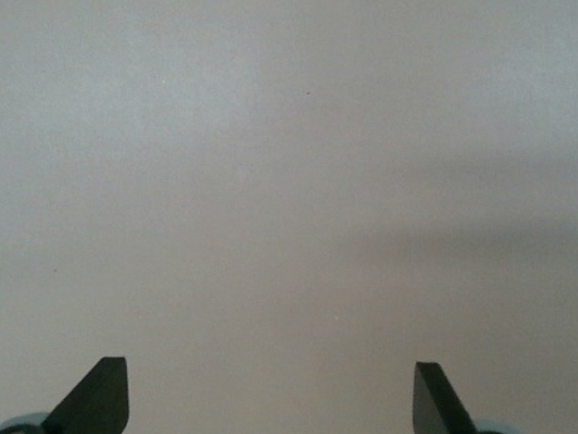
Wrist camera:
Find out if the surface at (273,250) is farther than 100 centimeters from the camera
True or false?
False
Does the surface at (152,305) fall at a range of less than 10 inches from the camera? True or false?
False
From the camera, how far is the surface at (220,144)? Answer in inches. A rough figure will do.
22 inches
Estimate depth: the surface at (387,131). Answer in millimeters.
556 millimeters
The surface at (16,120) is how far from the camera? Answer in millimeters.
582 millimeters
